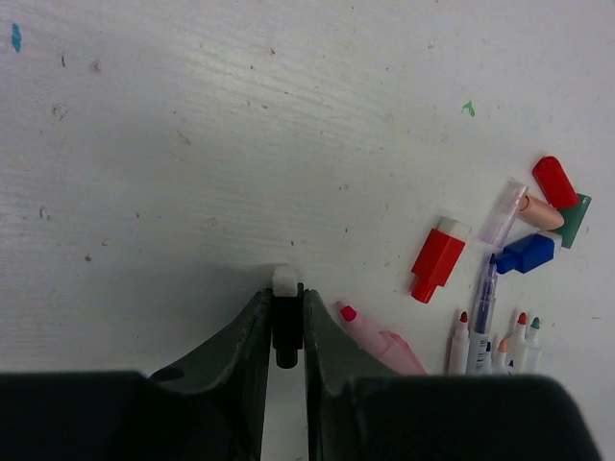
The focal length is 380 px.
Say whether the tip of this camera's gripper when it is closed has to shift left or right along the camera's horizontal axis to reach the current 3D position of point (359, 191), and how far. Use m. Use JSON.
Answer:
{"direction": "right", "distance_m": 0.027}

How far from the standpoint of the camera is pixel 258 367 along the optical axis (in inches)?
3.66

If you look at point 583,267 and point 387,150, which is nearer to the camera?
point 387,150

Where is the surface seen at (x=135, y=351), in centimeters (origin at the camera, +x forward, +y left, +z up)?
(13.7, 6.5, -4.3)

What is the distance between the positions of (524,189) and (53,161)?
0.196 m

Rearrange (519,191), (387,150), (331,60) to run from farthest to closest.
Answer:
(519,191), (387,150), (331,60)

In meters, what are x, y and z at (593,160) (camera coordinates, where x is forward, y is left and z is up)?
(0.207, -0.157, 0.041)

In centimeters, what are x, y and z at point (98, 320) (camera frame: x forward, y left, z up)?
(12.8, 7.4, -3.0)

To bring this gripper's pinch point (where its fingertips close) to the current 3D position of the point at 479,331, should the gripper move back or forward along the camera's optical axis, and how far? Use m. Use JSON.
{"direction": "forward", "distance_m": 0.056}

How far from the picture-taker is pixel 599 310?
0.867 feet

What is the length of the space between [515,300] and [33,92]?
24.2cm

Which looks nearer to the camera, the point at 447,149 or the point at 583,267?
the point at 447,149

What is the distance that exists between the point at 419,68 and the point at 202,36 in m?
0.082

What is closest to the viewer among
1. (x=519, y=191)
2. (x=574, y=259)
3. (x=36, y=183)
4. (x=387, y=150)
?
(x=36, y=183)

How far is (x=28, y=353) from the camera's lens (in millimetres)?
123

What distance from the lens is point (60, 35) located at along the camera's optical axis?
100 millimetres

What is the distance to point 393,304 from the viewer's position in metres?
0.181

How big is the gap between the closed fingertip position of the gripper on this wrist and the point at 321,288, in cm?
1.7

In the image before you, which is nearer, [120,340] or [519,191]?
[120,340]

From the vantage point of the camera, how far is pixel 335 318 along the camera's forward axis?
0.556 ft

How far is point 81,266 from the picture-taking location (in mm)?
120

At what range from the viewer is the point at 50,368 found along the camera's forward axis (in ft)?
0.417

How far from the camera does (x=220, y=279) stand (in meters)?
0.141

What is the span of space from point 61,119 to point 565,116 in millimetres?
217

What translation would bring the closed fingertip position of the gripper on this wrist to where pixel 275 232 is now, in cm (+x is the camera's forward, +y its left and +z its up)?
(-0.4, 0.6, 2.5)

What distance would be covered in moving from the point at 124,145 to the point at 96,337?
0.068 meters
